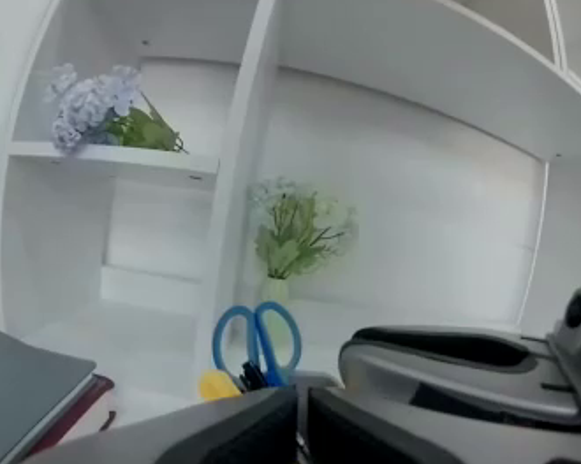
Between the scissors at (254,340) and pixel (199,83), the nearer to the camera turns out to be the scissors at (254,340).
The real-world distance between the scissors at (254,340) and pixel (449,311) is approximately 51.2 centimeters.
The camera depth at pixel (495,213) is 51.9 centimeters.
Pixel (110,257) appears at a camera distance of 46.3 centimeters.
